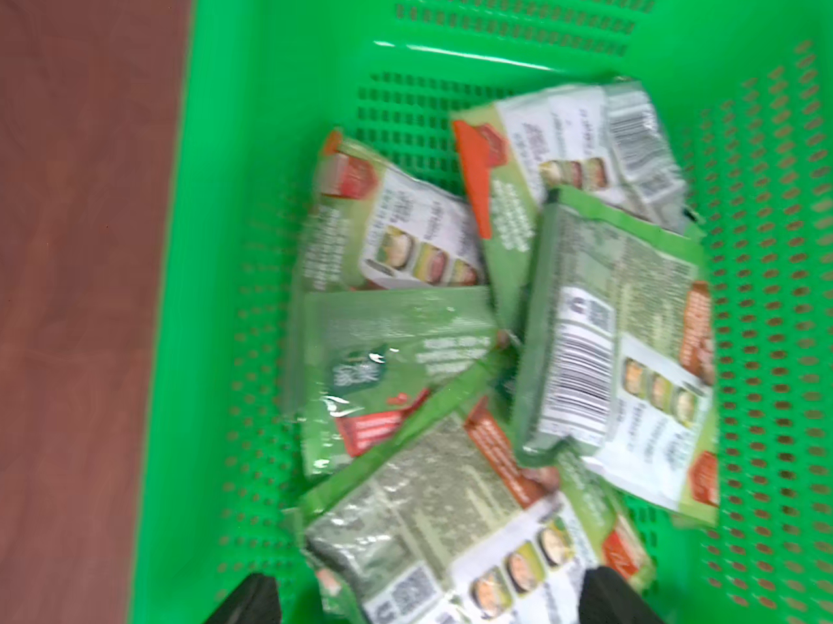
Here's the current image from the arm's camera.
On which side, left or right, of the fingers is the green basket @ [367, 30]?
Left.
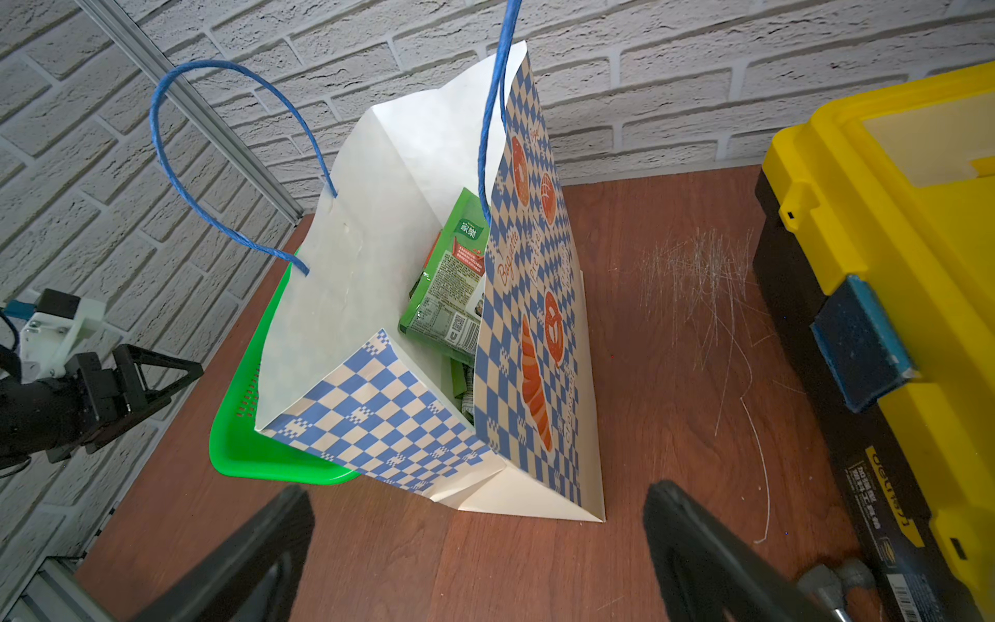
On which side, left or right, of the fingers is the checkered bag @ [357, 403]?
Left.
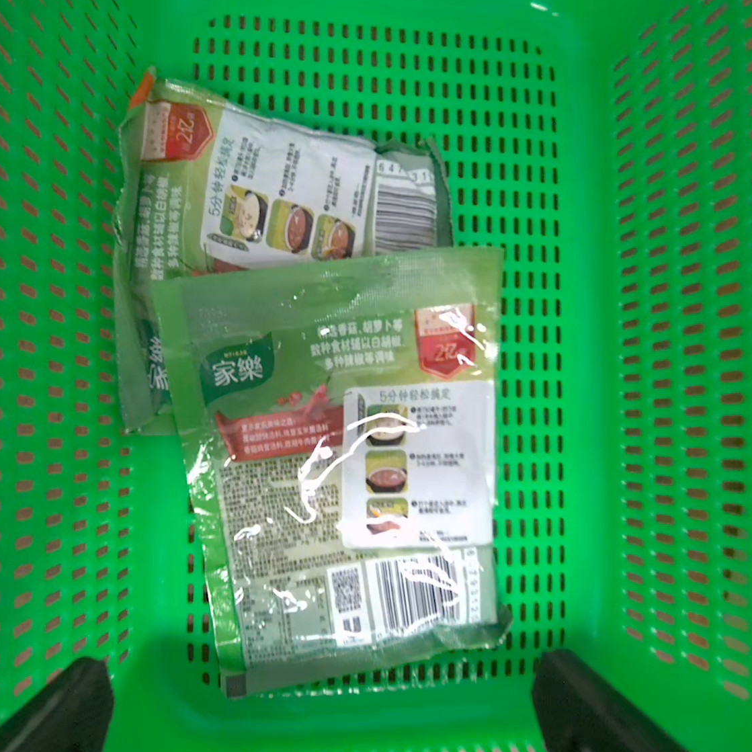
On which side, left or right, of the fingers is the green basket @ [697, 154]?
Right.
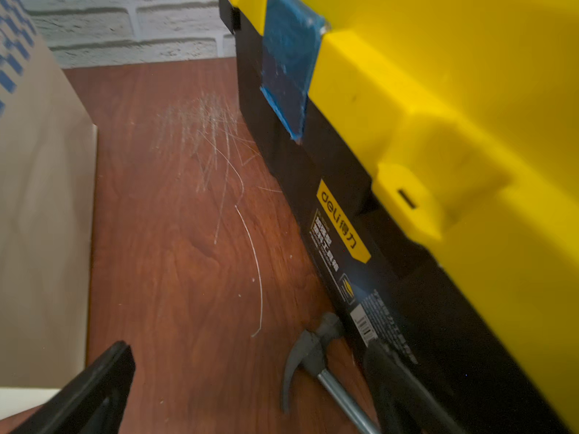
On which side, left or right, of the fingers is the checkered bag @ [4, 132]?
Left.
